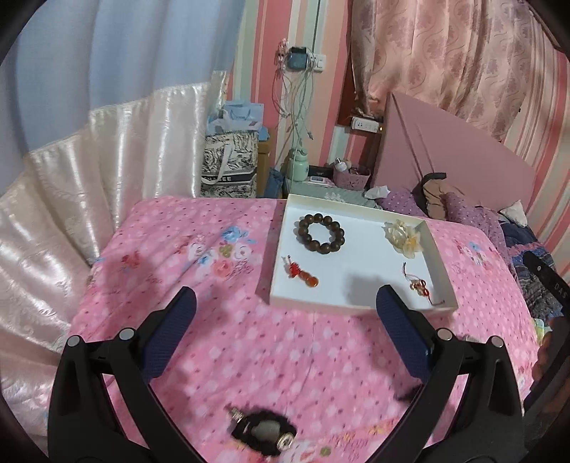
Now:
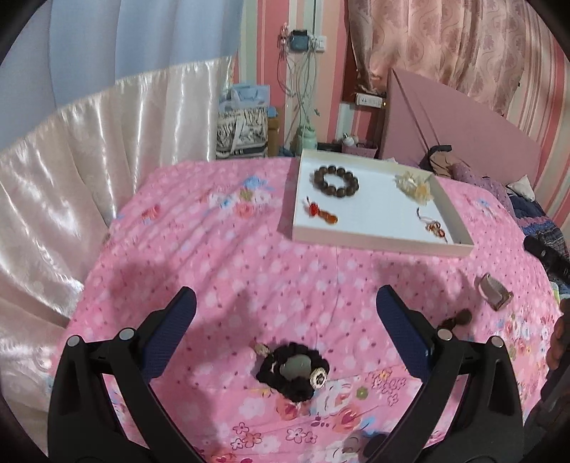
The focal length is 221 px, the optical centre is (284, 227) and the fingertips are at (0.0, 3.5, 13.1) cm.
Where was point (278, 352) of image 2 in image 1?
[250, 417]
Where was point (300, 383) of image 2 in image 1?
[268, 446]
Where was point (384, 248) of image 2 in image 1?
[363, 314]
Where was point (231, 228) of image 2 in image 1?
[209, 288]
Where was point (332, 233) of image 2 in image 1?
[309, 303]
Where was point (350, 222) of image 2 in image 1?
[330, 285]
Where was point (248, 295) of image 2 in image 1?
[224, 362]
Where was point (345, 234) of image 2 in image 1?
[323, 304]
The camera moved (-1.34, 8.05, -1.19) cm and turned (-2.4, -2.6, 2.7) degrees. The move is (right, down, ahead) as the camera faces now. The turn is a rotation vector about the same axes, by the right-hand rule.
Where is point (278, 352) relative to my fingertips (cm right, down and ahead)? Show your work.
In image 1: (250, 417)
Lens distortion: too large to triangulate
Depth ≈ 19.3 cm
Right of the camera ≈ -0.5 cm
Down from the camera ≈ 12.3 cm
From the fingertips = (right, down, depth) − fingertips = (-0.5, 12.3, 19.3) − (0.0, 3.5, 13.1) = (-0.5, 8.8, 6.2) cm
Would the fingertips close on that exact spot? no
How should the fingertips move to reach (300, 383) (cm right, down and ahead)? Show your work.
In image 1: (268, 446)
Lens distortion: too large to triangulate
Depth ≈ 16.3 cm
Right of the camera ≈ 1.5 cm
Down from the camera ≈ 14.1 cm
From the fingertips = (right, down, depth) − fingertips = (1.5, 14.1, 16.3) − (0.0, 3.5, 13.1) = (1.5, 10.6, 3.2) cm
Would the fingertips close on that exact spot? no
